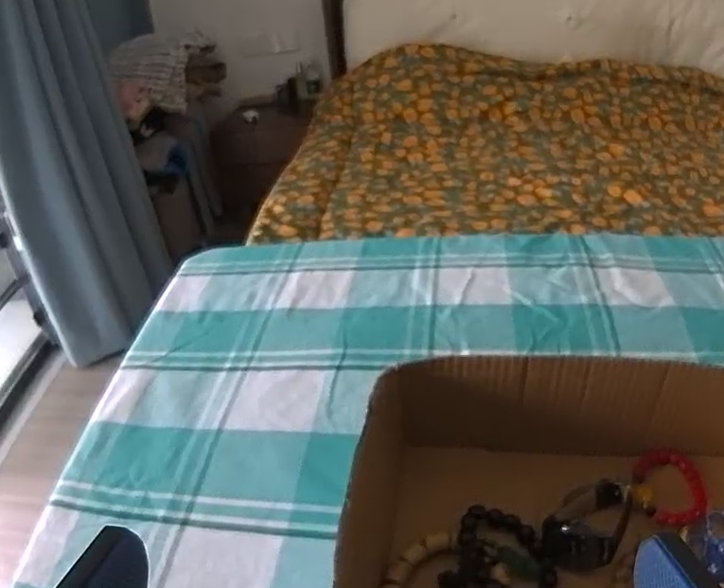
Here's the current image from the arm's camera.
1. how much further back is the point at [508, 51] compared to the open cardboard box @ [583, 395]
5.5 feet
2. Which one is closer to the lens, the black watch @ [588, 532] or the orange-patterned quilt @ [583, 149], in this image?
the black watch
3. Report the depth value at the point at [6, 522].
4.4 feet
4. How far from the blue curtain @ [44, 26] is the black watch @ [588, 532]?
5.9 feet
5. Is the blue curtain @ [44, 26] set back farther from the camera than the teal checked cloth @ [252, 461]? Answer yes or no.
yes
